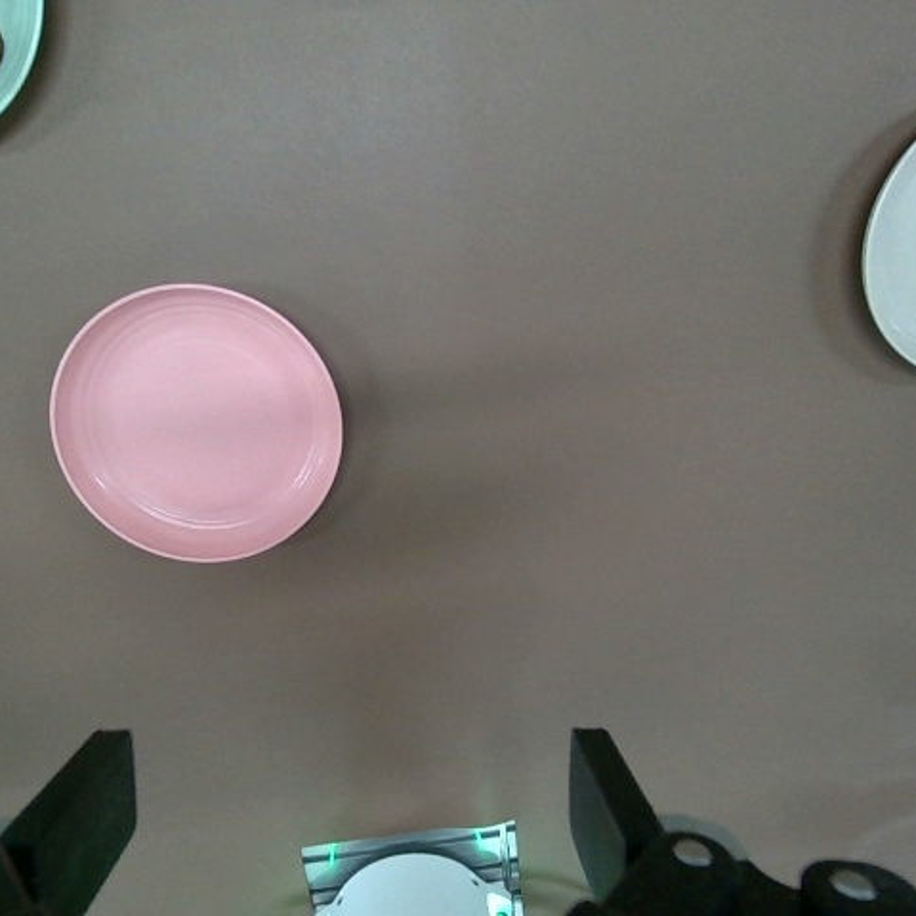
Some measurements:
[INFO] pixel of the pink plate: (x=195, y=424)
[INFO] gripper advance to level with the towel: not in this picture
